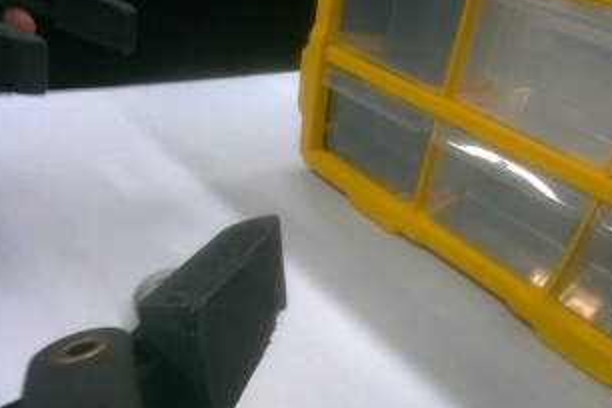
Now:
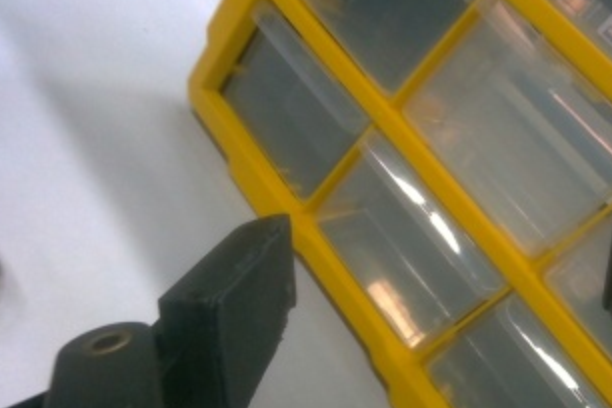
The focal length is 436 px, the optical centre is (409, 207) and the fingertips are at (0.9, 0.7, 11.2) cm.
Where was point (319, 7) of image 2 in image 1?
[367, 51]
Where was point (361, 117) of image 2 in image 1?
[425, 117]
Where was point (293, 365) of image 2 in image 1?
[447, 330]
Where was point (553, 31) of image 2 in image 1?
out of view
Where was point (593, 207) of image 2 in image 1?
out of view
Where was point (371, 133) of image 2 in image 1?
[437, 125]
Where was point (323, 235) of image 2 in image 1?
[437, 223]
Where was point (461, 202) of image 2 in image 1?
[529, 148]
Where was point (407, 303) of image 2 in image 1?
[524, 252]
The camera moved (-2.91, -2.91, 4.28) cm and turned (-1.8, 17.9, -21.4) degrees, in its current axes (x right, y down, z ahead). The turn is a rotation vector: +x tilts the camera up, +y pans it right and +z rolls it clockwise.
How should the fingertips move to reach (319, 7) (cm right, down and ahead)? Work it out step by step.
Same point in image 1: (367, 51)
Lens distortion: small
With the camera's turn undone = (367, 51) rotated by (1.8, -17.9, 21.4) degrees = (292, -6)
Parallax in x = 292 - 319 = -27 px
Pixels from centre = 292 - 409 = -117 px
Depth = (focal length × move right - pixels from centre × move ahead) / parallax = (436 × (-2.91) - (-117) × 4.28) / (-27) = (-1268.76 - (-500.76)) / (-27) = -768 / (-27) = 28.4 cm
Right of the camera = (x - centre x) × depth / focal length = (319 - 409) × 28.4 / 436 = -5.9 cm
Down from the camera = (y - centre y) × depth / focal length = (7 - 207) × 28.4 / 436 = -13.0 cm
From the fingertips = (right, down, depth) - fingertips = (-5.9, -13.0, 28.4) - (0.9, 0.7, 11.2) = (-6.8, -13.7, 17.2) cm
Is that point where the fingertips would close? no
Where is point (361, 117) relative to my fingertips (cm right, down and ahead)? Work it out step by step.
Same point in image 1: (425, 117)
Lens distortion: small
With the camera's turn undone = (425, 117) rotated by (1.8, -17.9, 21.4) degrees = (325, 87)
Parallax in x = 325 - 361 = -36 px
Pixels from centre = 325 - 409 = -84 px
Depth = (focal length × move right - pixels from centre × move ahead) / parallax = (436 × (-2.91) - (-84) × 4.28) / (-36) = (-1268.76 - (-359.52)) / (-36) = -909.24 / (-36) = 25.3 cm
Right of the camera = (x - centre x) × depth / focal length = (361 - 409) × 25.3 / 436 = -2.8 cm
Down from the camera = (y - centre y) × depth / focal length = (117 - 207) × 25.3 / 436 = -5.2 cm
From the fingertips = (right, down, depth) - fingertips = (-2.8, -5.2, 25.3) - (0.9, 0.7, 11.2) = (-3.7, -5.9, 14.1) cm
Is that point where the fingertips would close? no
